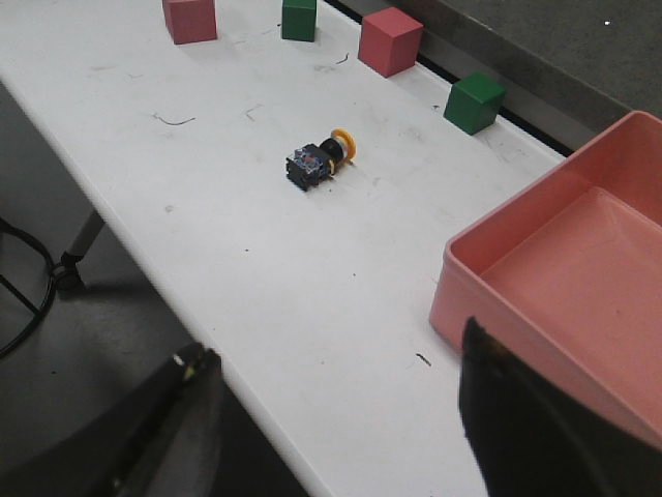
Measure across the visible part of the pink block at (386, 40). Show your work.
Real size ≈ 8.0 cm
Edge pixels: (361, 35), (418, 48)
Size in pixels = √((418 - 361)² + (48 - 35)²) = 58 px
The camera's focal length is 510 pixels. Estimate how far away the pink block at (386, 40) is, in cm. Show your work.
Distance = focal length · real size / size in pixels = 510 · 8.0 / 58 = 70.3 cm
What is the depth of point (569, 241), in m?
0.537
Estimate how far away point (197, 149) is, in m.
0.581
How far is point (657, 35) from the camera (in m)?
0.655
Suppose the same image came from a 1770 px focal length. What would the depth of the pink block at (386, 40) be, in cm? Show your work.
Distance = focal length · real size / size in pixels = 1770 · 8.0 / 58 = 244.1 cm
